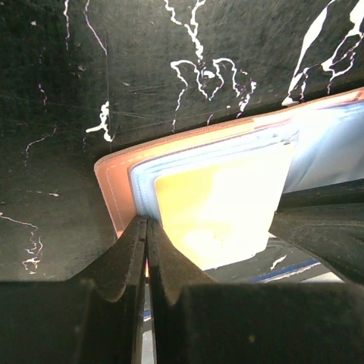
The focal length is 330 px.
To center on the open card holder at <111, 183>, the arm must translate left.
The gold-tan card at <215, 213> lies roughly 3 centimeters from the fingertips.
